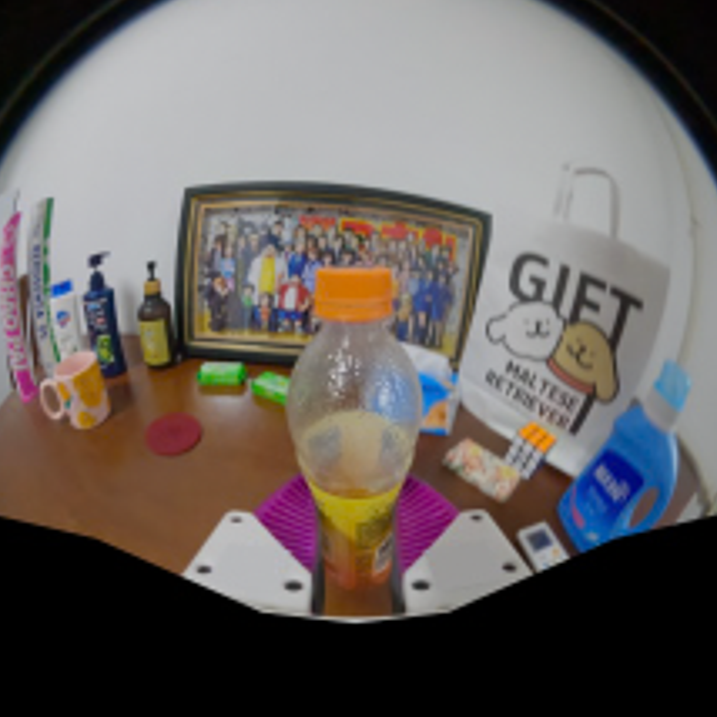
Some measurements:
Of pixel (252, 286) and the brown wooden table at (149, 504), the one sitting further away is pixel (252, 286).
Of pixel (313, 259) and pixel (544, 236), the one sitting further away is pixel (313, 259).
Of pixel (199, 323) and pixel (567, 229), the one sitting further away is pixel (199, 323).
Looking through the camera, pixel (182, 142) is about 0.433 m away.
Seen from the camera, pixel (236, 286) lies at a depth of 0.515 m.
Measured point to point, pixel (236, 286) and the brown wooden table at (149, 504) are 0.415 m apart.
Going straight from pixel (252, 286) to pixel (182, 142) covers 0.432 m.
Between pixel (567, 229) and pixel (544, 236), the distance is 0.042 m.
